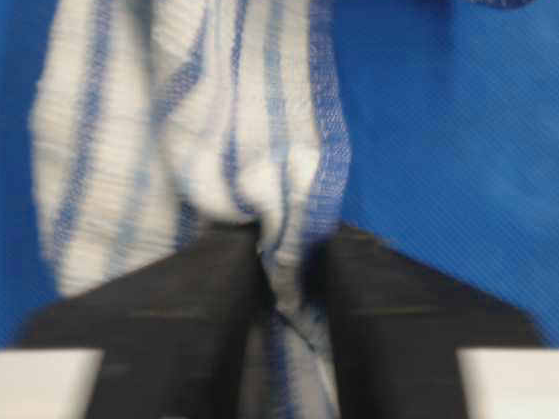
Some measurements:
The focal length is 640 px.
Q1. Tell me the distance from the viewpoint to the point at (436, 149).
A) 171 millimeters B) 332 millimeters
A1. A

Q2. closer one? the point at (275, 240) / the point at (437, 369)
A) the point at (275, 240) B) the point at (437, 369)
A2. B

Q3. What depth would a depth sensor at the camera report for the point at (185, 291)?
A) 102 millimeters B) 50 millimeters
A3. A

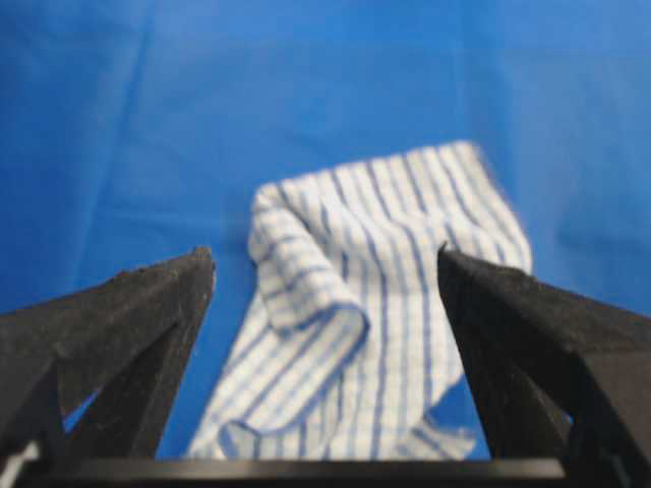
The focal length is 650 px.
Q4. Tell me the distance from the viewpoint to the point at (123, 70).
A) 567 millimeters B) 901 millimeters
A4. A

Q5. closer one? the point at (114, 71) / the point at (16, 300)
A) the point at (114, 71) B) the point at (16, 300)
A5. B

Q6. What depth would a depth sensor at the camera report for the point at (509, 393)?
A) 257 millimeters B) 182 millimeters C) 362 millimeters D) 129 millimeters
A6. D

